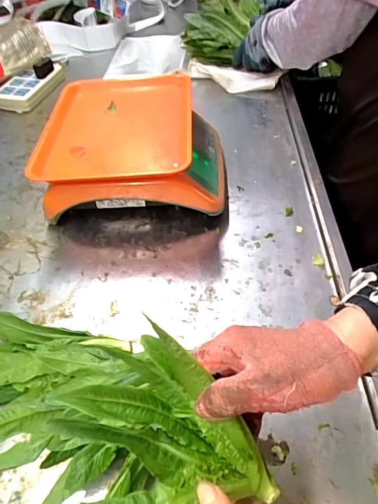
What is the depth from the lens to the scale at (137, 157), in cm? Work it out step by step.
Opposite edges: (24, 168), (225, 167)
Actual span across the line of sight: about 33.8 cm
Span in pixels = sqrt((225 - 24)^2 + (168 - 167)^2) = 201 px
Focal length: about 390 px
Distance = focal length * actual span / span in pixels = 390 * 33.8 / 201 = 65.6 cm
